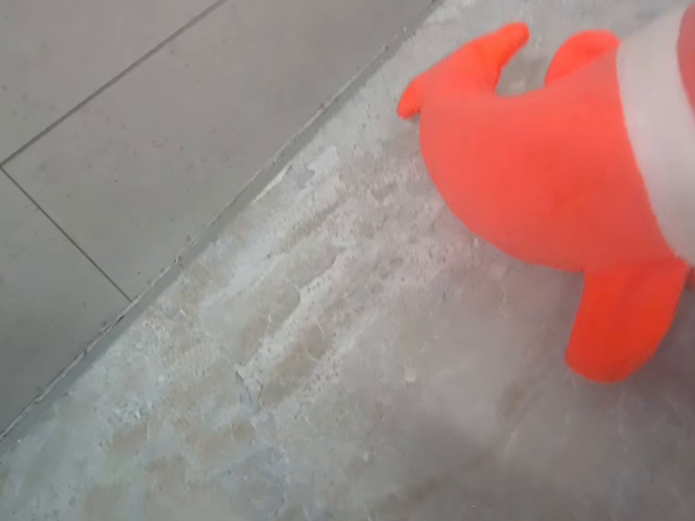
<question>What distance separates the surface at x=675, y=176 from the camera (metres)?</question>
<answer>Around 0.129 m</answer>
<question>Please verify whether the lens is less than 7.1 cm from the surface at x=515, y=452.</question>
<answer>No</answer>
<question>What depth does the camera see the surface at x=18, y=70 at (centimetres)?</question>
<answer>Around 23.7 cm</answer>
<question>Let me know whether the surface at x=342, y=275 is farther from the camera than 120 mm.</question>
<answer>Yes</answer>
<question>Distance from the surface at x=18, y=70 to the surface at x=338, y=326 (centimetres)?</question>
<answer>Around 14.4 cm</answer>
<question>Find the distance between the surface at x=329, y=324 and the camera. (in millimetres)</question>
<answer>Around 222 mm</answer>
